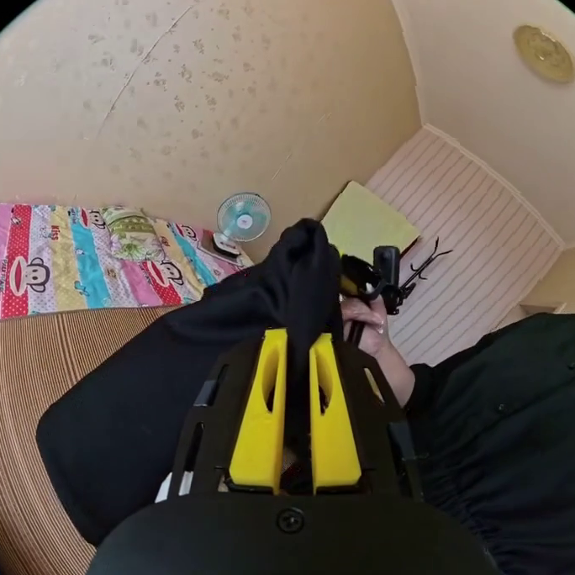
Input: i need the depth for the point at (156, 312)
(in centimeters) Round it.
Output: About 96 cm.
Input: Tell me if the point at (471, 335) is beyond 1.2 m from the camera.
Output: yep
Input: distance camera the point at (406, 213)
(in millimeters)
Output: Around 2892 mm.
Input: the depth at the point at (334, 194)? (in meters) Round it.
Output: It's 3.03 m away.
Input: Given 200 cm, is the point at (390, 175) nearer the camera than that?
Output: nope
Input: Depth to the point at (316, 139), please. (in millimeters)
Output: 2183 mm, roughly.
